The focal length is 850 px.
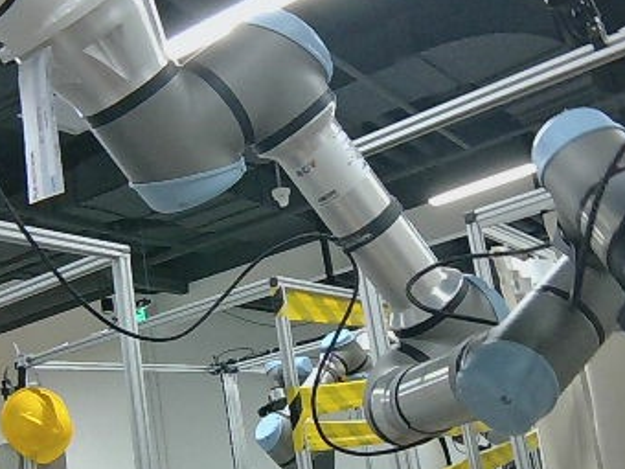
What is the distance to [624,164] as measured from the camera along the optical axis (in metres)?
0.632

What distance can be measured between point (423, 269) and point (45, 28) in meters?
0.512

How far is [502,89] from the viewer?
1.510 meters

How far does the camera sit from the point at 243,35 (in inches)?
37.74

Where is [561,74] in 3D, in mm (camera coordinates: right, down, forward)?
(424, -271, 1451)

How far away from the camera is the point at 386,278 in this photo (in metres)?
1.058

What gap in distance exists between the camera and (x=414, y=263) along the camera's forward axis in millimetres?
1053

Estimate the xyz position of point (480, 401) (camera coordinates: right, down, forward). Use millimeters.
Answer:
(147, 146, 728)

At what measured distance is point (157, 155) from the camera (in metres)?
0.886

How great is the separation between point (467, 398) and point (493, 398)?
0.031m

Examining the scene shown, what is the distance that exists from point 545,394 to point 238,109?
1.452ft

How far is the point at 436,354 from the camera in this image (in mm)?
1058

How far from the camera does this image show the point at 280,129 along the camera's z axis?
95.7cm

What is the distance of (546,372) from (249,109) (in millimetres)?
429

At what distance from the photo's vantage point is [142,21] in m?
0.853

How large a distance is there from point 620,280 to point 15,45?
0.575m

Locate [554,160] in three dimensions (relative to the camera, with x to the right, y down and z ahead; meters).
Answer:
(0.194, -0.059, 0.679)
